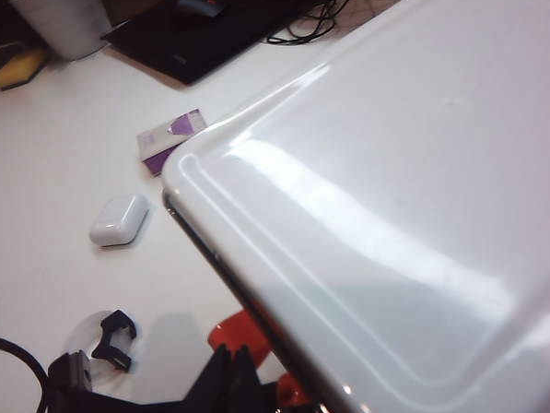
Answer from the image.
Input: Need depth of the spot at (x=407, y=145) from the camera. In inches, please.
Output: ~4.8 inches.
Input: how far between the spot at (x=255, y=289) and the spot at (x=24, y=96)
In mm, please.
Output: ~847 millimetres.
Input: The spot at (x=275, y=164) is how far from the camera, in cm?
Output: ~13.4 centimetres.
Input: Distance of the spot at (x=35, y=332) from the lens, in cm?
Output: ~33.9 centimetres.
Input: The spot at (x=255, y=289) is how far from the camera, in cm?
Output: ~10.2 centimetres.
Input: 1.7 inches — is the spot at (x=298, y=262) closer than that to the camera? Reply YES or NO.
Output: NO.
